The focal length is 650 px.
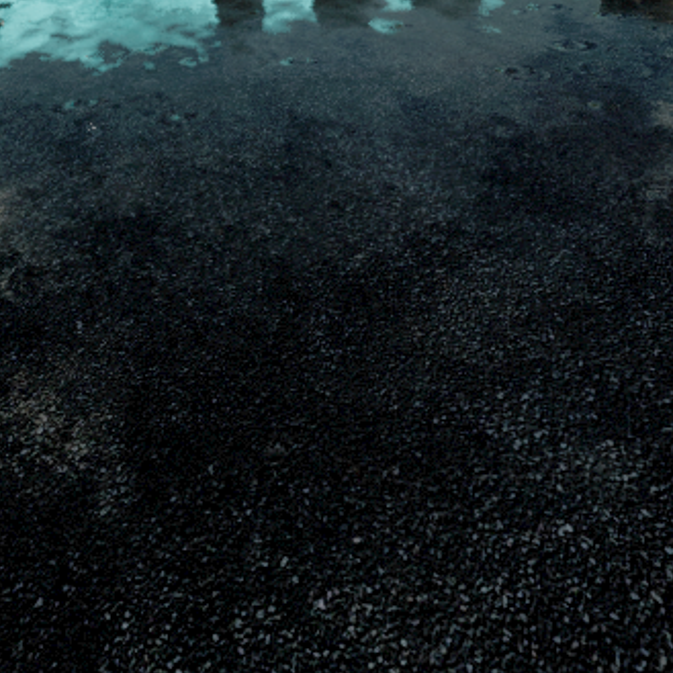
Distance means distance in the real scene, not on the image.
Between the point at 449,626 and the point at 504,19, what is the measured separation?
3964 millimetres

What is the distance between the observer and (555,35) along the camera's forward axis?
3.63 m

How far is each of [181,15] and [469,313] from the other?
13.4 ft

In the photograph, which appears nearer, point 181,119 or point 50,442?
point 50,442

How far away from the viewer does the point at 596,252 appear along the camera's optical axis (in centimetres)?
179

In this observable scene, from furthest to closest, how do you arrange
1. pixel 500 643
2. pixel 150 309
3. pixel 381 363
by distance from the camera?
pixel 150 309, pixel 381 363, pixel 500 643

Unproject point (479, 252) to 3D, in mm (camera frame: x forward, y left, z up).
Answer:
(1811, -393, 238)

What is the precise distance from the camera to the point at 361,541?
1114 mm

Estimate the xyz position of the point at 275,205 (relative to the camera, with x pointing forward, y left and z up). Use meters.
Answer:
(2.09, 0.20, 0.43)

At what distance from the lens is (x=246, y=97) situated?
2.99 metres

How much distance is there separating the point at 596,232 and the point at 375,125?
1100mm

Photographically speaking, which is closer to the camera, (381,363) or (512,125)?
(381,363)

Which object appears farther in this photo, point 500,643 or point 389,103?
point 389,103

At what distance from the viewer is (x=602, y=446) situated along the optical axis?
126 cm

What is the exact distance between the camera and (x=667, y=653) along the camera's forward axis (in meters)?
0.97

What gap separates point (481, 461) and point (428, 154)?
144 cm

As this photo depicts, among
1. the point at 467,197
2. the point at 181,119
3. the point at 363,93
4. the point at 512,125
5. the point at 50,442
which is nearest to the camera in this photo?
the point at 50,442

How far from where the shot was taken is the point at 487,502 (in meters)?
1.17

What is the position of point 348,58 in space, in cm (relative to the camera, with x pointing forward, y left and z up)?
(345, -7, 153)

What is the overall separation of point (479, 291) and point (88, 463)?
993 mm

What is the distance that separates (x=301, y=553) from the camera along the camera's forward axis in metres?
1.10

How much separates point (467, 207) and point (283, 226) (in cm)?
58

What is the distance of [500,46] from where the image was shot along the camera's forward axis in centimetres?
351
